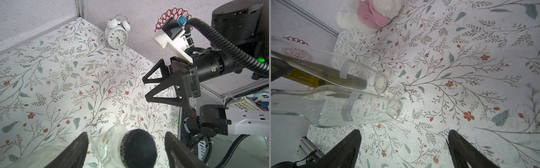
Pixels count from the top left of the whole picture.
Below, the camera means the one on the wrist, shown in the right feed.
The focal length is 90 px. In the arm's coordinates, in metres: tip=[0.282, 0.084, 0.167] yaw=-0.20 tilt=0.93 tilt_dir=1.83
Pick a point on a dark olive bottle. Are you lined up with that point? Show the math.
Dark olive bottle: at (304, 79)
Going straight down, the gripper lands at: (439, 125)
Error right in the picture ~ -0.315 m
Error up in the picture ~ 0.108 m
Picture right, in the arm's axes = (cos(yaw), sin(yaw)) = (cos(-0.20), sin(-0.20)) = (0.980, -0.199)
Picture up, in the arm's axes = (-sin(yaw), cos(yaw)) = (0.199, 0.980)
Move = error right * picture right + error up * picture up = -0.315 * (0.980, -0.199) + 0.108 * (0.199, 0.980) = (-0.287, 0.169) m
Target = tip + move = (0.282, 0.084) + (-0.287, 0.169) = (-0.005, 0.253) m
Length of the move = sqrt((-0.287)**2 + 0.169**2) = 0.333 m
Lined up (within 0.02 m)? 0.333 >= 0.02, so no
